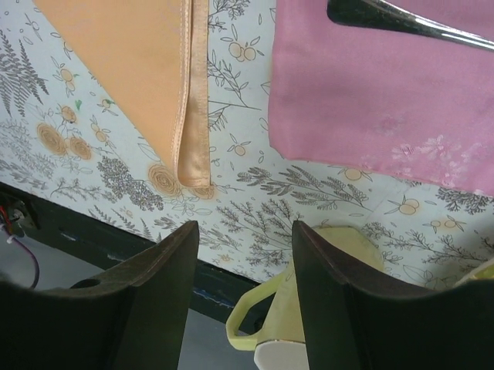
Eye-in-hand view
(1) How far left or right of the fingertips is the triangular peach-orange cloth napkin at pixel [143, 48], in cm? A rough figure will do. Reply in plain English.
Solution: Lining my fingers up with the triangular peach-orange cloth napkin at pixel [143, 48] takes a sideways move of 8 cm left.
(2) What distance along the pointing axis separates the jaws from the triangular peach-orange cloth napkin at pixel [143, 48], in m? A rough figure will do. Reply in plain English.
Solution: The fingertips would come level with the triangular peach-orange cloth napkin at pixel [143, 48] after a forward move of 0.14 m.
